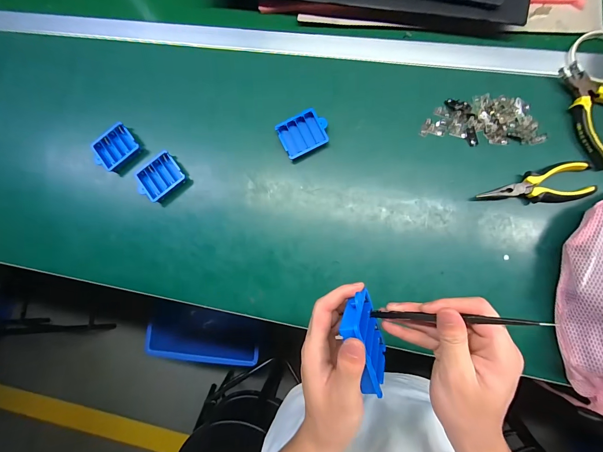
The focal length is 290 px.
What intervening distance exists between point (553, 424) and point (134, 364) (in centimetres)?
174.7

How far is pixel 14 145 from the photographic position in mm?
546

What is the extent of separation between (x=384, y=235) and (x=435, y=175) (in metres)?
0.123

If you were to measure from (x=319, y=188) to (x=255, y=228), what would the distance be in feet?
0.408

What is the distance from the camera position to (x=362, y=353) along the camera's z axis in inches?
8.52

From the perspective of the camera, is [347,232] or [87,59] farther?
[87,59]

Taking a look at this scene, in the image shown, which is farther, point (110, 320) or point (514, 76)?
point (110, 320)

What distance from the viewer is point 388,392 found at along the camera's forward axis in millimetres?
390

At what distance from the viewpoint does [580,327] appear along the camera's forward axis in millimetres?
363

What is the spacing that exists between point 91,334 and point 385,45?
5.982 ft

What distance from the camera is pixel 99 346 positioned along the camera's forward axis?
4.982 feet

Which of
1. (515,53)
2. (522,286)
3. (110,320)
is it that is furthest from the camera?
(110,320)

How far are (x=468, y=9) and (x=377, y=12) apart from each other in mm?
136

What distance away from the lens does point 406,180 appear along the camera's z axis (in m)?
0.457

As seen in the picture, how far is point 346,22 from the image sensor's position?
50.2 centimetres

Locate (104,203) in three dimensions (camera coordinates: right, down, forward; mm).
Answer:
(-346, -40, 514)

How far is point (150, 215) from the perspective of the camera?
1.644 feet

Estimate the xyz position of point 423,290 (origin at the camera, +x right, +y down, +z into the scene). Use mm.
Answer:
(178, 95, 429)

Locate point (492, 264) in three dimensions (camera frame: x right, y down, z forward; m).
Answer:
(0.278, 0.056, 0.427)

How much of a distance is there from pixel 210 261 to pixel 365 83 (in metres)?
0.379

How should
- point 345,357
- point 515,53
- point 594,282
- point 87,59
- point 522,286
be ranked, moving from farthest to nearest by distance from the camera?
1. point 87,59
2. point 515,53
3. point 522,286
4. point 594,282
5. point 345,357

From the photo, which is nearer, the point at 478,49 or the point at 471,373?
the point at 471,373

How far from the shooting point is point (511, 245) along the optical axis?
0.426 meters
